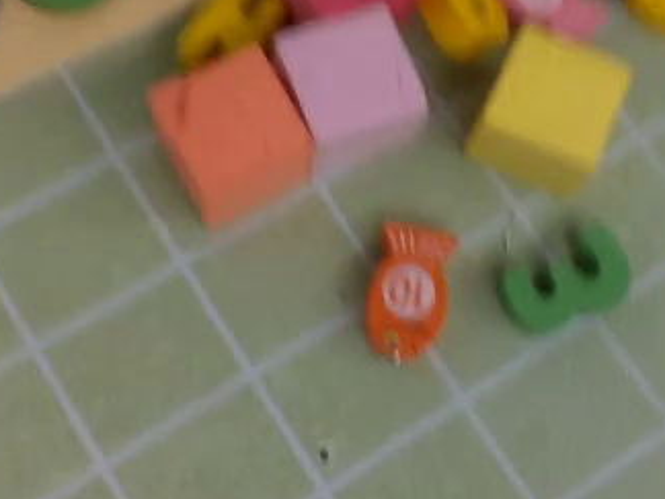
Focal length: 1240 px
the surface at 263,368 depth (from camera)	37.3 cm
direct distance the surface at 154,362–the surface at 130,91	8.8 cm
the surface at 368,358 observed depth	37.5 cm
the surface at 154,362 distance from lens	37.2 cm
